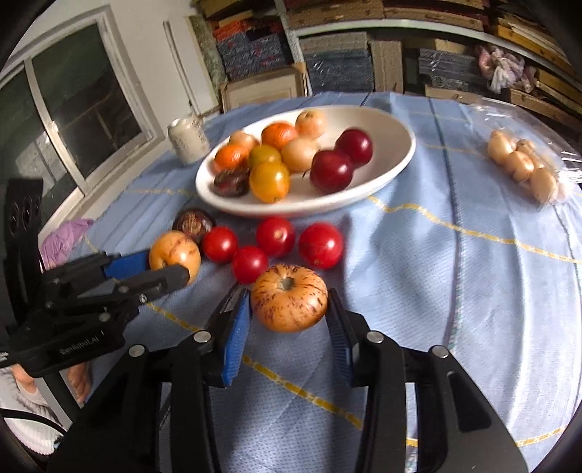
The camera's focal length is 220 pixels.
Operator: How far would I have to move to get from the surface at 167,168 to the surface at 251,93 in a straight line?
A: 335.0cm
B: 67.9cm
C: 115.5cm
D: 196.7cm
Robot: C
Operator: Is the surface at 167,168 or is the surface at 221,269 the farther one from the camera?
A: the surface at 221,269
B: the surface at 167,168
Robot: B
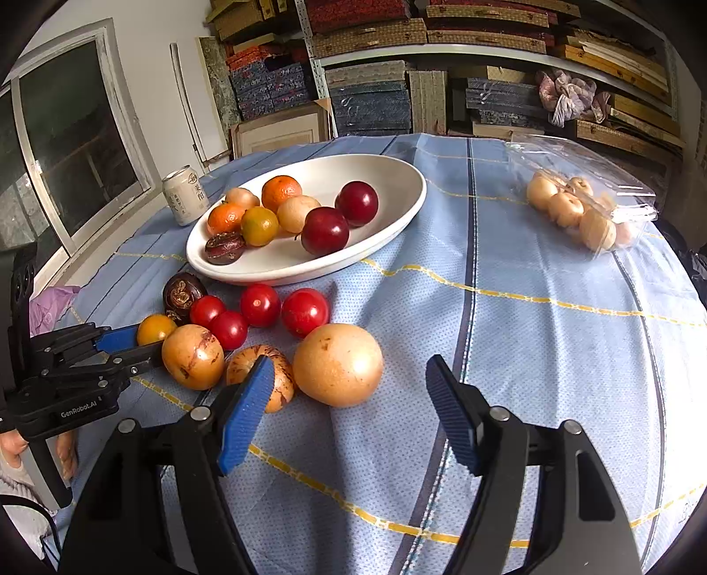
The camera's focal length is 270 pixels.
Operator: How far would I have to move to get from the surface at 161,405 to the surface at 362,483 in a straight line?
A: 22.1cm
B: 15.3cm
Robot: B
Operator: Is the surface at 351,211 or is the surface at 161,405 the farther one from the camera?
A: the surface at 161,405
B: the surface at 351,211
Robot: B
